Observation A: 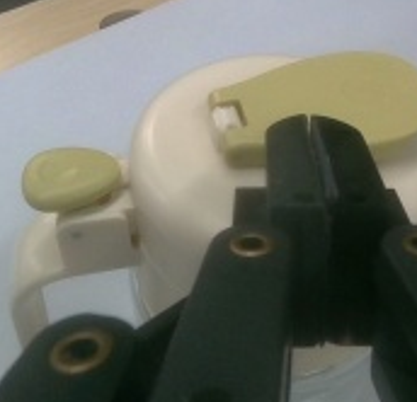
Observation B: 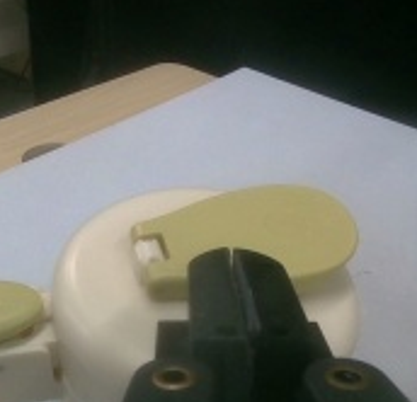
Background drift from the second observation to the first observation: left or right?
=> right
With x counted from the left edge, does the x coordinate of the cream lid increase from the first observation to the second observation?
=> no
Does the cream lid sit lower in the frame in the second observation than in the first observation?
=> yes
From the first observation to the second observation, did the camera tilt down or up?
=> up
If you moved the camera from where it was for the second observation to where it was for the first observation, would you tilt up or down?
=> down
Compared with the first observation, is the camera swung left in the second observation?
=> no
